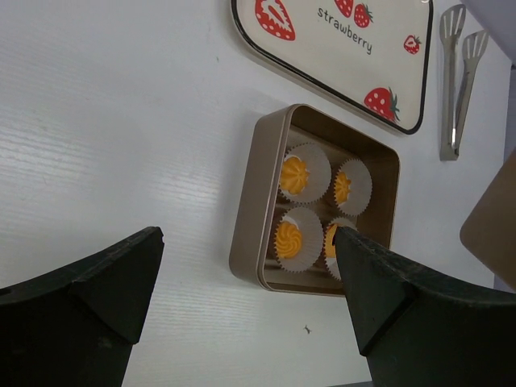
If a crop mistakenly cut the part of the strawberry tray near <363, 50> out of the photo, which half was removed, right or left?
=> right
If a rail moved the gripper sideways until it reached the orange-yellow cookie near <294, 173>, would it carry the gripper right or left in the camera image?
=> right
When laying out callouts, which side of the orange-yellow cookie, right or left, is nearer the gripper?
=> left
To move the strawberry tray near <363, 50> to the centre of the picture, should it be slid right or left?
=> left
